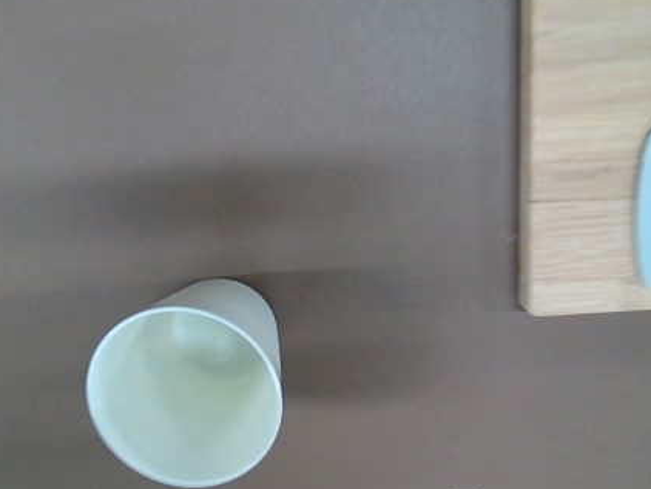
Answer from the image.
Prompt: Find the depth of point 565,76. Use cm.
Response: 26.4

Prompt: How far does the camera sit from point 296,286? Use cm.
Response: 29.9

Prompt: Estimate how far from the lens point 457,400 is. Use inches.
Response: 12.2

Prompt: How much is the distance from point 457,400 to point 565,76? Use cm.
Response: 16.4

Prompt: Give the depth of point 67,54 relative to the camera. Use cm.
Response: 28.0

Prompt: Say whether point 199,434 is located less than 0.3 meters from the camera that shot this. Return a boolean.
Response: True

